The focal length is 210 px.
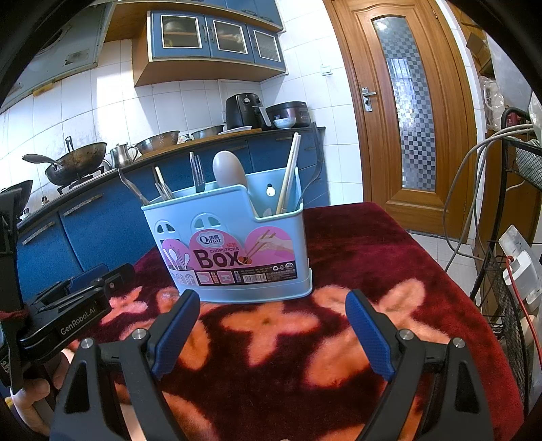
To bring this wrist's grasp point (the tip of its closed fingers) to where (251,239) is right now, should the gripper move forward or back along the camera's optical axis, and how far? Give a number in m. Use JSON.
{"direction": "forward", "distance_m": 0.082}

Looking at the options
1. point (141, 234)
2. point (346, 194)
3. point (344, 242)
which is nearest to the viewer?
point (344, 242)

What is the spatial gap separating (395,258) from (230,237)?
229 millimetres

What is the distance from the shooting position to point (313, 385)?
12.9 centimetres

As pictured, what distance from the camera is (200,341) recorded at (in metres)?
0.188

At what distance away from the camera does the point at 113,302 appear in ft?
0.868

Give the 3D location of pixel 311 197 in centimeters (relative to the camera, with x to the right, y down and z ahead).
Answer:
(27.8, -26.6, 143.8)

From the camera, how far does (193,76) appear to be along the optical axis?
1.013 meters

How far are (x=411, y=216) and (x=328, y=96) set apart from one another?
1065 millimetres

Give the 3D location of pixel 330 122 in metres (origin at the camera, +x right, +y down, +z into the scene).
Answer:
(0.440, -0.847, 1.354)

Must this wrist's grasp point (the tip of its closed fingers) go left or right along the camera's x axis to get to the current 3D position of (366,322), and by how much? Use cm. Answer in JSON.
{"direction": "right", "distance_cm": 4.3}

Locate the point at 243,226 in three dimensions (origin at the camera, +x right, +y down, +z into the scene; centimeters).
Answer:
(-2.8, -0.9, 20.5)

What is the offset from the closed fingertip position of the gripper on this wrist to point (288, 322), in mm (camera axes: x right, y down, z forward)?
(16, 52, 71)

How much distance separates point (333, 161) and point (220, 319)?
5.053 feet

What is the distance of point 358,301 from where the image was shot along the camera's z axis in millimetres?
99

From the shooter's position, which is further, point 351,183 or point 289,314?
point 351,183

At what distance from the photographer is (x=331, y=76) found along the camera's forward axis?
114.6 cm

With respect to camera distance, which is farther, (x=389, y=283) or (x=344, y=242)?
(x=344, y=242)

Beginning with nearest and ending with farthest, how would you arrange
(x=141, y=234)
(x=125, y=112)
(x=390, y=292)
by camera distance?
1. (x=390, y=292)
2. (x=141, y=234)
3. (x=125, y=112)

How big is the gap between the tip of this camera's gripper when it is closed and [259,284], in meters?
0.111

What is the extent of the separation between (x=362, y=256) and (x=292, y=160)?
171mm

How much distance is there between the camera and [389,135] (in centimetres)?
112.1

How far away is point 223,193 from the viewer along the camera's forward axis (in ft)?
0.628

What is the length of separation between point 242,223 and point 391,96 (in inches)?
56.59

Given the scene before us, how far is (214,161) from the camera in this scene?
182 mm

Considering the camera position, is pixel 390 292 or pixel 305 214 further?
pixel 305 214
